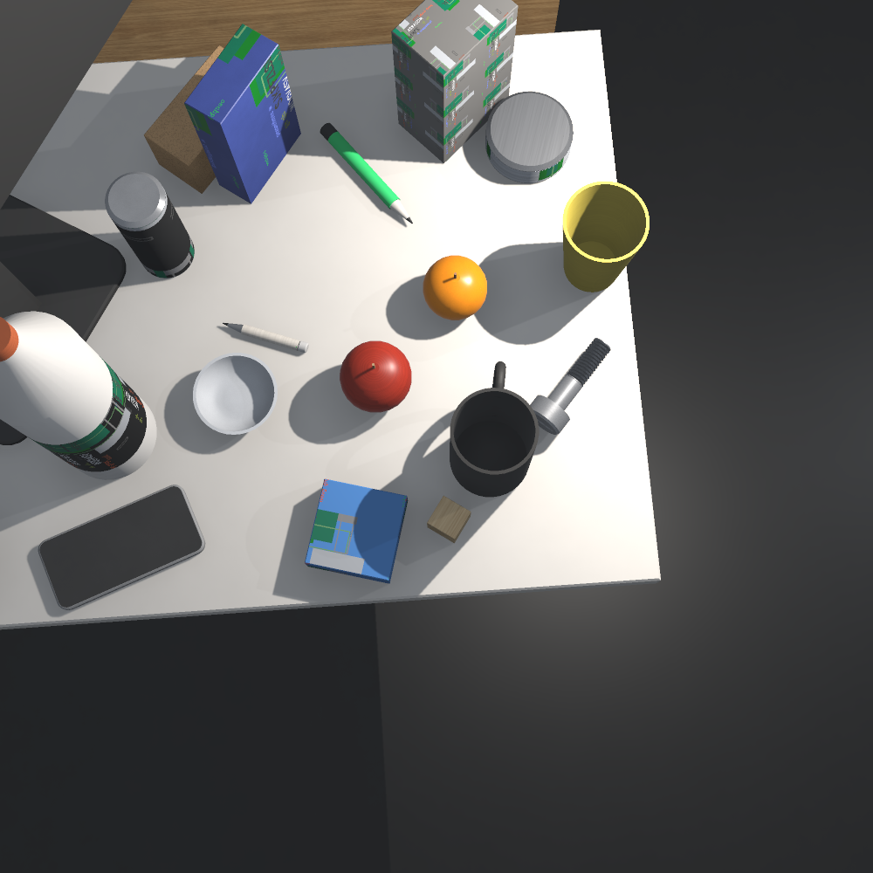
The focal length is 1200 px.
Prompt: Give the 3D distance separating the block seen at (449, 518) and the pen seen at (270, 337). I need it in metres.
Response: 0.247 m

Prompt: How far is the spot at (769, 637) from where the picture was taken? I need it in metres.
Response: 1.951 m

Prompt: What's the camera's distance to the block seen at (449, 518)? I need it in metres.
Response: 1.092 m

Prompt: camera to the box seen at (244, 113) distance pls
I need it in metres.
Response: 1.061 m

